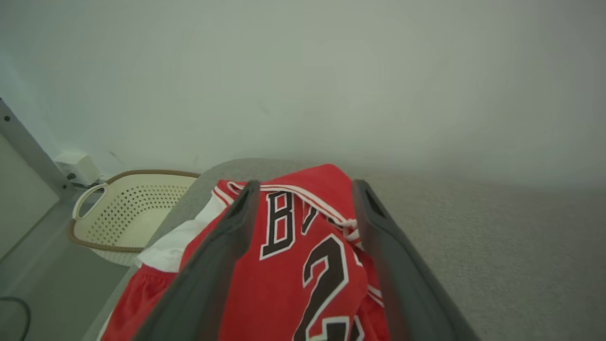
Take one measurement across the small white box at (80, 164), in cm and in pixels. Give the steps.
Actual size ≈ 8.8 cm
Opposite edges: (66, 177), (89, 157)
Apparent size = √((89 - 66)² + (177 - 157)²) = 30 px
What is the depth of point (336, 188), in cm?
19.7
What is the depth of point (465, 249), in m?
0.229
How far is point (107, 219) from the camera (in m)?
0.563
